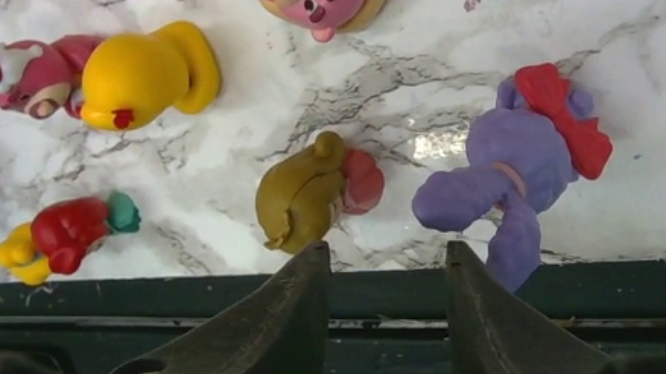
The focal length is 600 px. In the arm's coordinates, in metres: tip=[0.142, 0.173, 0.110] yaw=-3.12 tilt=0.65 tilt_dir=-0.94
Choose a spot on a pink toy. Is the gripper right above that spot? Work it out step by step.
Pink toy: at (31, 76)
Where the gripper would land: (496, 148)
Error right in the picture ≈ -0.191 m
Error up in the picture ≈ 0.025 m
Picture right, in the arm's axes = (cos(yaw), sin(yaw)) = (cos(-3.12), sin(-3.12)) = (-1.000, -0.022)
Picture up, in the arm's axes = (-sin(yaw), cos(yaw)) = (0.022, -1.000)
Move = error right × picture right + error up × picture up = -0.191 × (-1.000, -0.022) + 0.025 × (0.022, -1.000) = (0.192, -0.021) m
Target = tip + move = (0.142, 0.173) + (0.192, -0.021) = (0.334, 0.152) m
Distance to move = √(0.192² + (-0.021)²) = 0.193 m
Lined up (within 0.02 m)? 0.193 ≥ 0.02, so no
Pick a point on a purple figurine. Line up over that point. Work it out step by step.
Purple figurine: at (531, 145)
Where the gripper would land: (496, 148)
Error right in the picture ≈ 0.023 m
Error up in the picture ≈ 0.016 m
Picture right, in the arm's axes = (cos(yaw), sin(yaw)) = (cos(-3.12), sin(-3.12)) = (-1.000, -0.022)
Picture up, in the arm's axes = (-sin(yaw), cos(yaw)) = (0.022, -1.000)
Move = error right × picture right + error up × picture up = 0.023 × (-1.000, -0.022) + 0.016 × (0.022, -1.000) = (-0.023, -0.017) m
Target = tip + move = (0.142, 0.173) + (-0.023, -0.017) = (0.119, 0.156) m
Distance to move = √((-0.023)² + (-0.017)²) = 0.029 m
Lined up already (within 0.02 m)? 0.029 ≥ 0.02, so no
